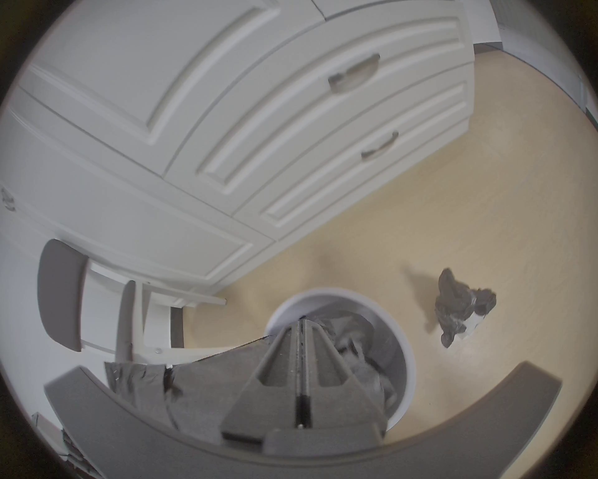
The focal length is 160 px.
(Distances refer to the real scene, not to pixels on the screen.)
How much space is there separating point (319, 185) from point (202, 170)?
0.886ft

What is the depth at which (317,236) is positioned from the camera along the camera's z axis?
0.544m

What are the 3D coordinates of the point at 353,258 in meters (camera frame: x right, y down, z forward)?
(0.156, 0.054, 0.449)

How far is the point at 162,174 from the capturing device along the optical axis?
24.6 cm

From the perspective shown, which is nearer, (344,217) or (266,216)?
(266,216)

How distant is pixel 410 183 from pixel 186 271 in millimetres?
823

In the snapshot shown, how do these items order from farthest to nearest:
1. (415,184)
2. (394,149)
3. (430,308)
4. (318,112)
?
(415,184) → (394,149) → (430,308) → (318,112)

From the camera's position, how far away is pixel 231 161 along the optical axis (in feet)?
0.917

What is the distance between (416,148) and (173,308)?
4.914ft

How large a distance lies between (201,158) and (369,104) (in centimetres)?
34.2

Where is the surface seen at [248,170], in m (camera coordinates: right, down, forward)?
(-0.103, -0.143, 0.308)

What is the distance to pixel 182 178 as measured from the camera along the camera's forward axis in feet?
0.885

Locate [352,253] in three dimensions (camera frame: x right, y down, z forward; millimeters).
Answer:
(157, 37, 455)

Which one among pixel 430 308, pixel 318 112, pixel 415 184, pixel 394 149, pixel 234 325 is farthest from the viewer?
pixel 234 325

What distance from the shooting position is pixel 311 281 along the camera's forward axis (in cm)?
49.9

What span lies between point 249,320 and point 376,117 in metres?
0.750

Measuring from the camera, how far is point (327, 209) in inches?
19.01

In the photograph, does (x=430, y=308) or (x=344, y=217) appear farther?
(x=344, y=217)

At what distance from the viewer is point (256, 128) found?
245 millimetres

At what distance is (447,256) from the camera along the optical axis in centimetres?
30.5

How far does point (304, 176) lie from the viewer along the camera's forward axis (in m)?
0.362

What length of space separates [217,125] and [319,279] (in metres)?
0.458

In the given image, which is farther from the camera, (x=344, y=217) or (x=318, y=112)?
(x=344, y=217)
